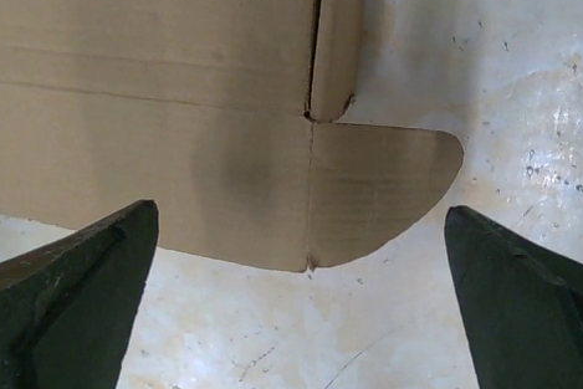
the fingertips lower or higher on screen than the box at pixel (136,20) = lower
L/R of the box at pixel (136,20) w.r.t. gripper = left
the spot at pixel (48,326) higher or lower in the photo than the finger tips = lower
